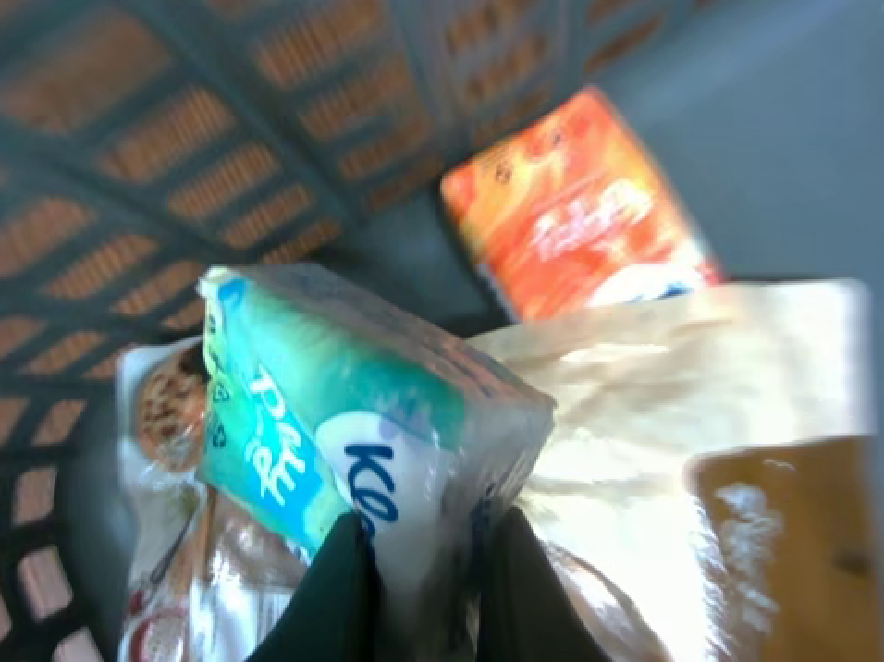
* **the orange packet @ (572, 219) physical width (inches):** 2
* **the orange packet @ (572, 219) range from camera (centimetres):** 16
